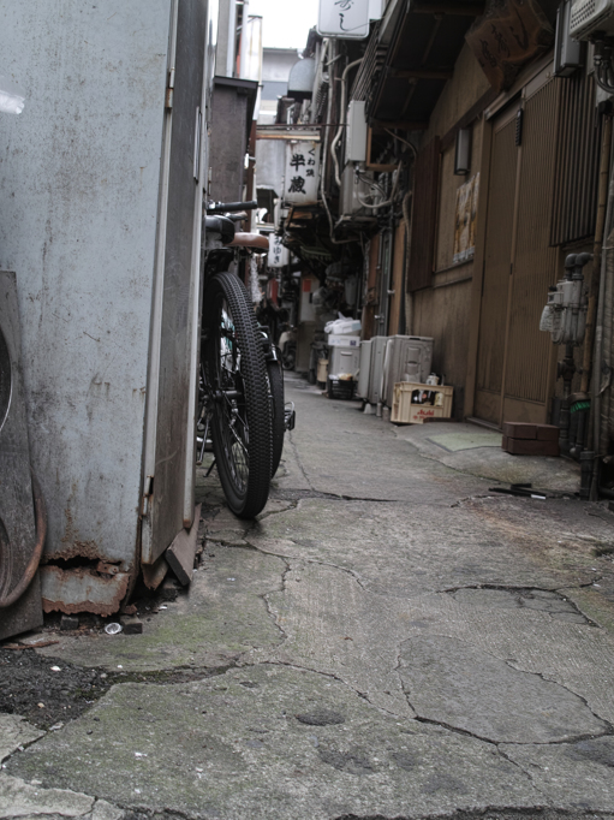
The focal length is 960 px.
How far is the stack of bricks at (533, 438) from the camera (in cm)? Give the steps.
Opposite edges: (502, 437), (558, 440)
Real span ~ 25.8 cm
Span in the image = sqrt((558 - 502)**2 + (440 - 437)**2) = 56 px
Distance from the camera = focal length * real span / span in the image = 960 * 25.8 / 56 = 442.3 cm
